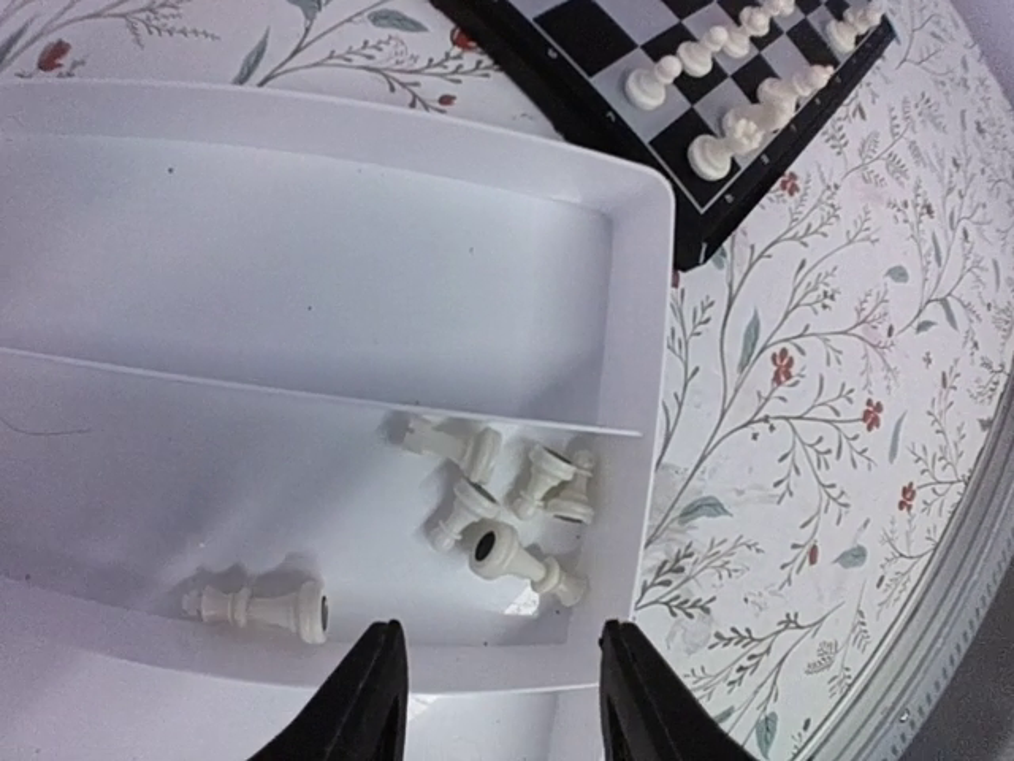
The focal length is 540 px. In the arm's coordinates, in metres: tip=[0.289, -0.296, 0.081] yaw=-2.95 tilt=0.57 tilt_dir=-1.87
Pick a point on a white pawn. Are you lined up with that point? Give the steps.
White pawn: at (498, 555)
Going straight down, the gripper lands at: (439, 550)
Offset right in the image ≈ 0.016 m
Offset up in the image ≈ 0.000 m
Image right, in the arm's axes = (cos(yaw), sin(yaw)) = (cos(-2.95), sin(-2.95)) = (-0.982, -0.190)
Image up, in the arm's axes = (-sin(yaw), cos(yaw)) = (0.190, -0.982)
Move = offset right * image right + offset up * image up = 0.016 * (-0.982, -0.190) + 0.000 * (0.190, -0.982) = (-0.016, -0.003) m
Target = tip + move = (0.289, -0.296) + (-0.016, -0.003) = (0.273, -0.299) m
Distance to move = sqrt((-0.016)^2 + (-0.003)^2) = 0.016 m
Lined up (within 0.02 m)? 0.016 < 0.02, so yes
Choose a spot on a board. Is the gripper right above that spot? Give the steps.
Board: at (572, 51)
Going straight down, the gripper lands at: (439, 550)
Offset right in the image ≈ 0.045 m
Offset up in the image ≈ 0.172 m
Image right, in the arm's axes = (cos(yaw), sin(yaw)) = (cos(-2.95), sin(-2.95)) = (-0.982, -0.190)
Image up, in the arm's axes = (-sin(yaw), cos(yaw)) = (0.190, -0.982)
Move = offset right * image right + offset up * image up = 0.045 * (-0.982, -0.190) + 0.172 * (0.190, -0.982) = (-0.012, -0.177) m
Target = tip + move = (0.289, -0.296) + (-0.012, -0.177) = (0.277, -0.473) m
Distance to move = sqrt((-0.012)^2 + (-0.177)^2) = 0.177 m
Lined up (within 0.02 m)? 0.177 >= 0.02, so no
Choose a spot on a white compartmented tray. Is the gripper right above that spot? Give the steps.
White compartmented tray: at (247, 273)
Going straight down, the gripper lands at: (439, 550)
Offset right in the image ≈ -0.060 m
Offset up in the image ≈ 0.086 m
Image right, in the arm's axes = (cos(yaw), sin(yaw)) = (cos(-2.95), sin(-2.95)) = (-0.982, -0.190)
Image up, in the arm's axes = (-sin(yaw), cos(yaw)) = (0.190, -0.982)
Move = offset right * image right + offset up * image up = -0.060 * (-0.982, -0.190) + 0.086 * (0.190, -0.982) = (0.075, -0.073) m
Target = tip + move = (0.289, -0.296) + (0.075, -0.073) = (0.364, -0.369) m
Distance to move = sqrt(0.075^2 + (-0.073)^2) = 0.105 m
Lined up (within 0.02 m)? 0.105 >= 0.02, so no
